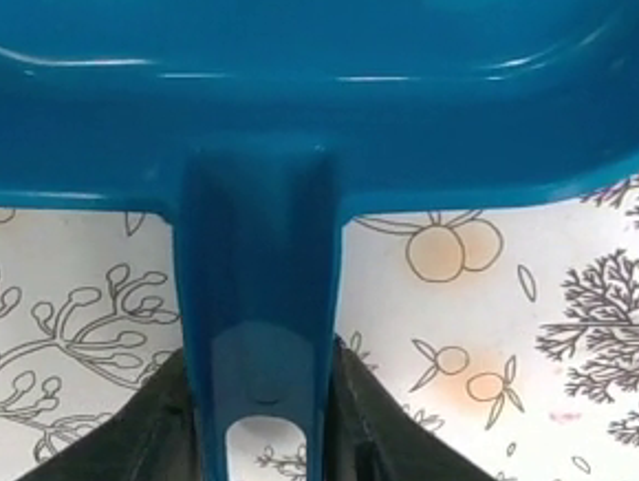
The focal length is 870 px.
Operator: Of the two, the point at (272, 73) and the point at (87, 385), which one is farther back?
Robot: point at (87, 385)
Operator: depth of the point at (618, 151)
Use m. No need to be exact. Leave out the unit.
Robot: 0.11
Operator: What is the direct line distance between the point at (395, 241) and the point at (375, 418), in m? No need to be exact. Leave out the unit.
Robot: 0.04
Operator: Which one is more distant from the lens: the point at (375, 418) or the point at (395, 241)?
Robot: point at (395, 241)
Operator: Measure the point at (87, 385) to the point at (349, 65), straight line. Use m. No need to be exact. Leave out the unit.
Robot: 0.08
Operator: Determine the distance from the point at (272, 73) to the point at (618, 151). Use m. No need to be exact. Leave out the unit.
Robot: 0.05
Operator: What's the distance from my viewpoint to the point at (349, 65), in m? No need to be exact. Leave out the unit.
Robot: 0.12
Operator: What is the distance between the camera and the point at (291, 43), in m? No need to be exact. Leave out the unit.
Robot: 0.12
